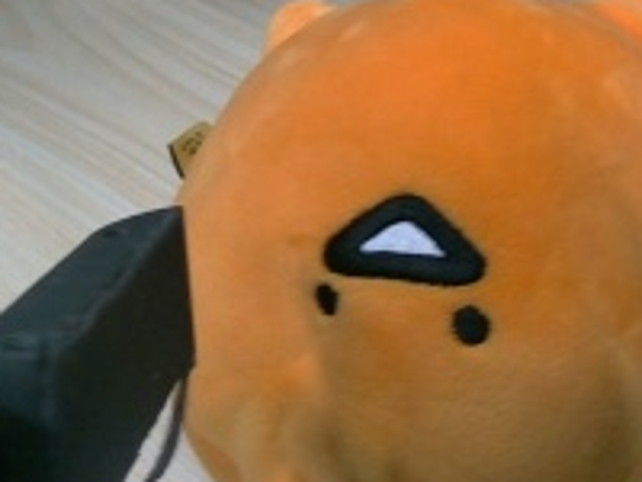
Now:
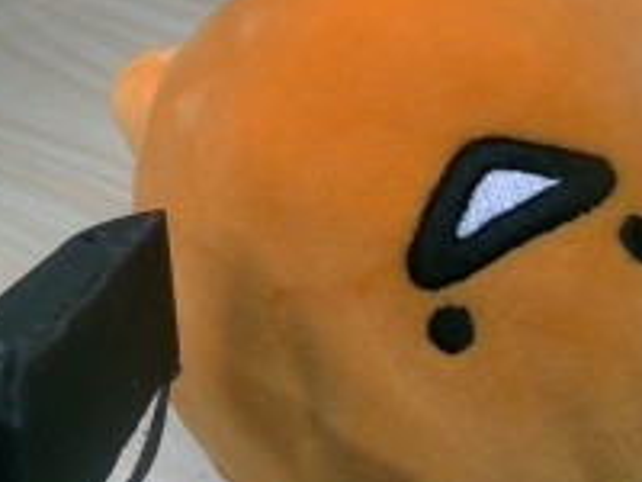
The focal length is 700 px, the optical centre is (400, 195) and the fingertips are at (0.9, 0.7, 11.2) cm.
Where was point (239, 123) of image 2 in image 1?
[253, 124]
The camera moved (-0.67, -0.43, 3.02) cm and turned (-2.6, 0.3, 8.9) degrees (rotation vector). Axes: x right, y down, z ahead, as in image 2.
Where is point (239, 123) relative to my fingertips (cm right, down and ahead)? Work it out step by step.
Match in image 1: (253, 124)
Lens distortion: small
With the camera's turn undone = (253, 124) rotated by (2.6, -0.3, -8.9) degrees = (237, 116)
Parallax in y = 116 - 123 = -7 px, too small to triangulate
Depth: about 9.8 cm
Right of the camera = (x - centre x) * depth / focal length = (239 - 400) * 9.8 / 700 = -2.3 cm
Down from the camera = (y - centre y) * depth / focal length = (123 - 195) * 9.8 / 700 = -1.0 cm
Offset = (right, down, depth) - fingertips = (-2.3, -1.0, 9.8) - (0.9, 0.7, 11.2) = (-3.2, -1.7, -1.4) cm
Between the fingers? no
